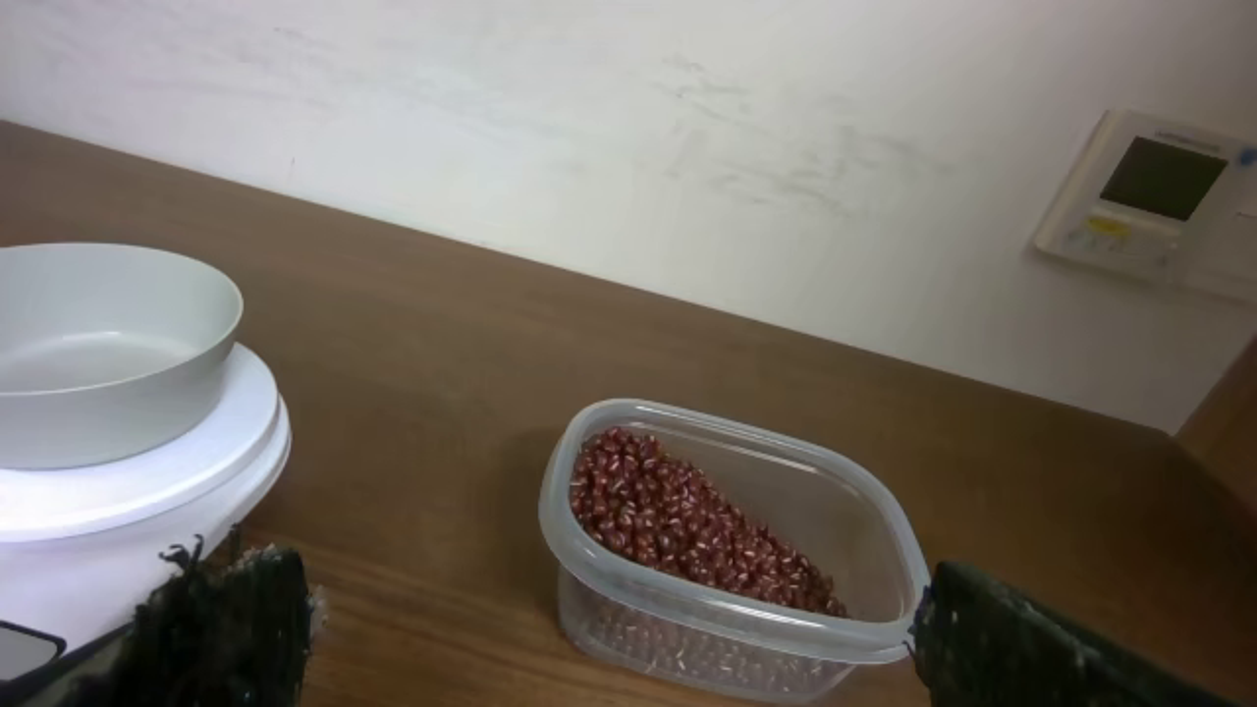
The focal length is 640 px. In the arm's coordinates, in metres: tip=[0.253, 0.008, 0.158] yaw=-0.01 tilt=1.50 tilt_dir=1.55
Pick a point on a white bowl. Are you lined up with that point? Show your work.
White bowl: pixel (120, 313)
Going straight down, the gripper lands: below the picture
Error right in the picture ≈ -0.228 m
Error up in the picture ≈ 0.209 m
Picture right, in the arm's axes = (cos(yaw), sin(yaw)) = (cos(-0.01), sin(-0.01)) = (1.000, -0.010)
Picture up, in the arm's axes = (-sin(yaw), cos(yaw)) = (0.010, 1.000)
Move = error right × picture right + error up × picture up = -0.228 × (1.000, -0.010) + 0.209 × (0.010, 1.000) = (-0.226, 0.211) m
Target = tip + move = (0.253, 0.008) + (-0.226, 0.211) = (0.027, 0.219) m
Distance to move = √((-0.226)² + 0.211²) = 0.309 m
Lined up (within 0.02 m)? 0.309 ≥ 0.02, so no
